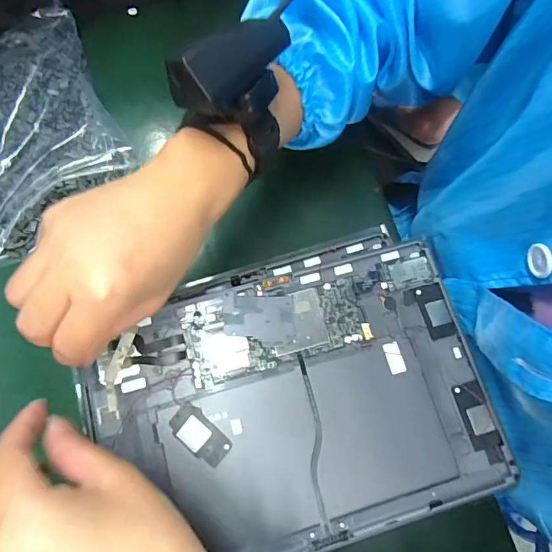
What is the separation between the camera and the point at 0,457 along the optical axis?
0.200 meters

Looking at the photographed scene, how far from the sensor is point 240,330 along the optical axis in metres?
0.294

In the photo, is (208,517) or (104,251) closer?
(104,251)

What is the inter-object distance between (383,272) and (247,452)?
0.152 meters

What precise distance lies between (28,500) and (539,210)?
290mm

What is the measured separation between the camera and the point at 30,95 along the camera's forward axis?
0.361 metres

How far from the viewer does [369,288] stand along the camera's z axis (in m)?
0.313

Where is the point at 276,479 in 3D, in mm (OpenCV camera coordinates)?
(0, 126, 285)

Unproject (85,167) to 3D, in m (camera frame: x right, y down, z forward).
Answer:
(-0.162, -0.093, 0.354)

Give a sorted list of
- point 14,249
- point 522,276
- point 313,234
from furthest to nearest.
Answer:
point 313,234 > point 14,249 > point 522,276

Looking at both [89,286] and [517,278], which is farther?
[517,278]

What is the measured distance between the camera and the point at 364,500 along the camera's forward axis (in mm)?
287

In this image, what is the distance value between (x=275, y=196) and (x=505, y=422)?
0.837 feet

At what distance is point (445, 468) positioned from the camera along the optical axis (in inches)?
11.61

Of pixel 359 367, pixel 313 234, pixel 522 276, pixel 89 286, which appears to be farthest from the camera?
pixel 313 234

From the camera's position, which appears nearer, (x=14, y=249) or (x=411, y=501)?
(x=411, y=501)

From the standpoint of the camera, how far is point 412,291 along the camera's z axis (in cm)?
31.6

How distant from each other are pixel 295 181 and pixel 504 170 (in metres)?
0.190

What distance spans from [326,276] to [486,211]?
11.2cm

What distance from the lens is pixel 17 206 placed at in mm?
347

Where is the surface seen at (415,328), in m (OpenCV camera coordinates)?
(0.097, 0.035, 0.313)

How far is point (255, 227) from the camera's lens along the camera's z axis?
422 millimetres

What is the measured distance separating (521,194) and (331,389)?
0.548ft
